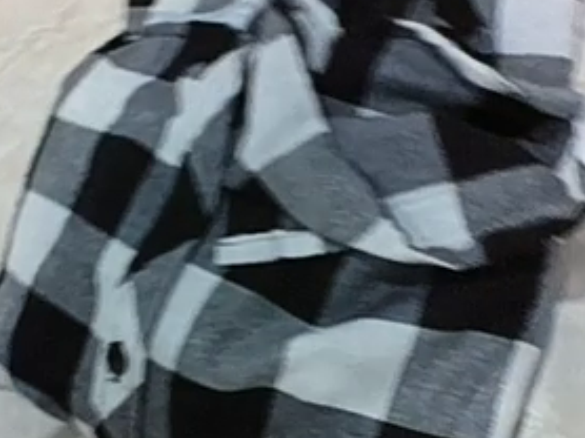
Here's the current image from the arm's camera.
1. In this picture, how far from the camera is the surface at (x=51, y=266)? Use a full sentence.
Relative to the camera, the surface at (x=51, y=266) sits at a depth of 29.5cm.
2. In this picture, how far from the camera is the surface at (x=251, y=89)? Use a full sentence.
Relative to the camera, the surface at (x=251, y=89) sits at a depth of 26.0cm.
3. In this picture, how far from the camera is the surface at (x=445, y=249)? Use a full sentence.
Relative to the camera, the surface at (x=445, y=249) sits at a depth of 22.8cm.
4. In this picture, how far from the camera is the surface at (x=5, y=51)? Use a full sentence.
Relative to the camera, the surface at (x=5, y=51) sits at a depth of 43.0cm.
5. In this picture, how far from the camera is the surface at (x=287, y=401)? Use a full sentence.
Relative to the camera, the surface at (x=287, y=401) sits at a depth of 24.6cm.
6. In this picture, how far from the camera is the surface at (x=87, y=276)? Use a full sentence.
Relative to the camera, the surface at (x=87, y=276) sits at a depth of 28.3cm.
